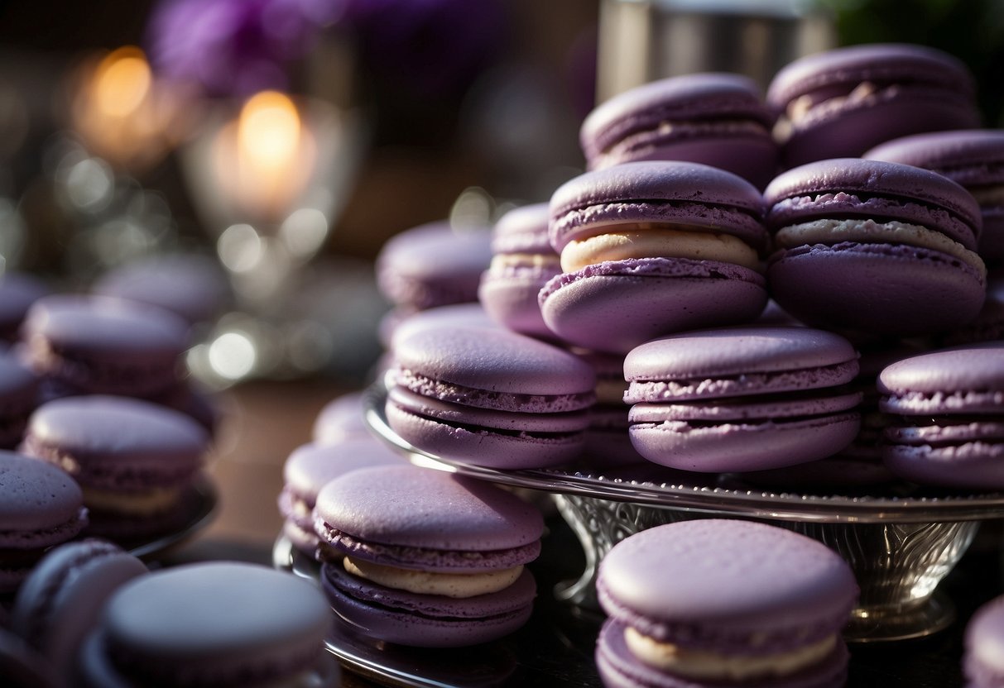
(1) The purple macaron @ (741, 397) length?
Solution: 4.4 cm.
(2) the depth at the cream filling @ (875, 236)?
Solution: 29.2 cm.
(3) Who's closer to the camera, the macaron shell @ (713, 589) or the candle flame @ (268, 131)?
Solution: The macaron shell.
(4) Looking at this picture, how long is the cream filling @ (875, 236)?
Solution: 4.0 cm.
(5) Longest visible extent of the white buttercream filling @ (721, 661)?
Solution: 3.5 cm.
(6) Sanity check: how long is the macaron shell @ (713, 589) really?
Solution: 4.4 cm.
